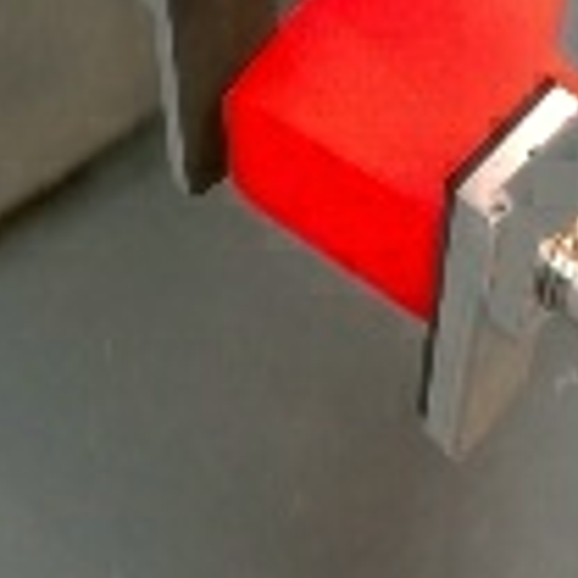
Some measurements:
Ranking point <414, 341> and point <291, 141> by depth, the farther comes out as point <414, 341>.
Looking through the camera, point <369, 158> is about 0.135 metres away.
From point <308, 464> to point <369, 158> it is 0.086 metres.
Between point <386, 97> and point <308, 464>, the lens is nearest to point <386, 97>.
Checking point <386, 402> against point <525, 186>, the one with less depth is point <525, 186>.
Point <386, 402> and point <386, 97> are 0.090 metres apart.
